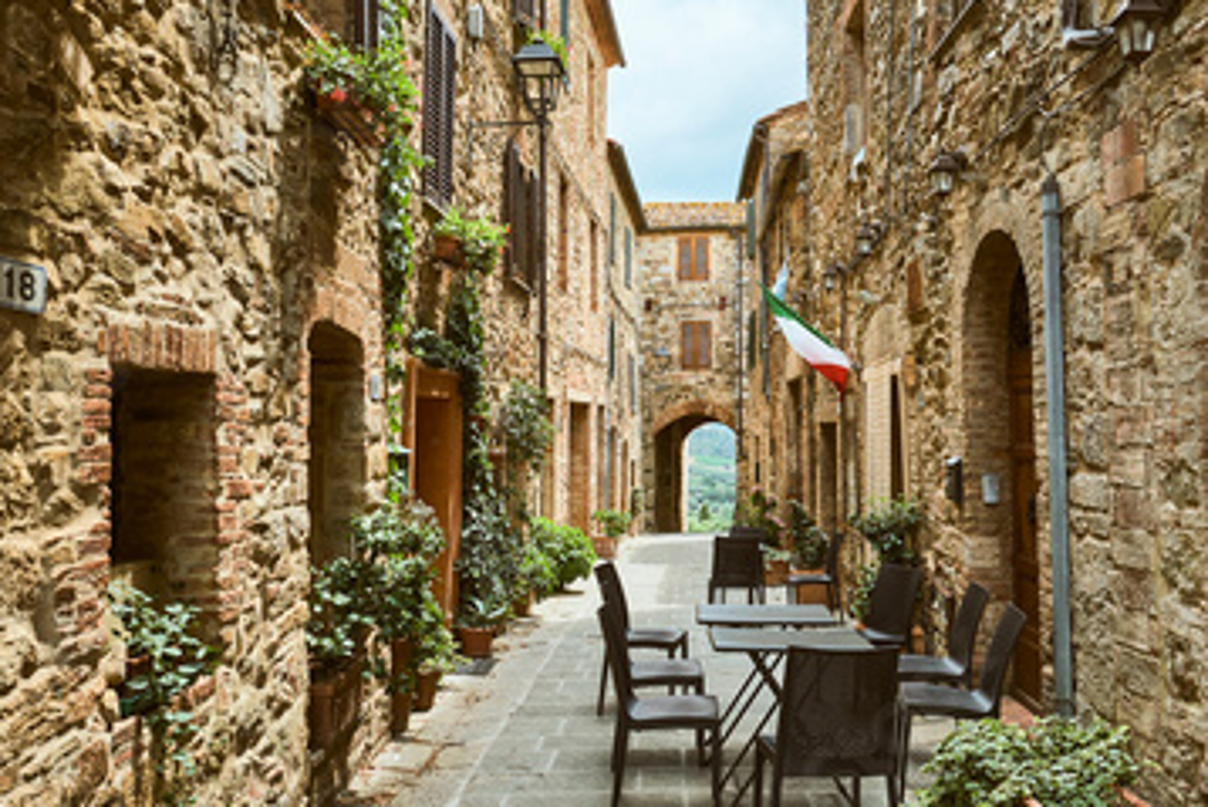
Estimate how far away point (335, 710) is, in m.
4.309
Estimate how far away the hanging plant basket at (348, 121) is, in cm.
433.2
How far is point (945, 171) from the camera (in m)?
6.121
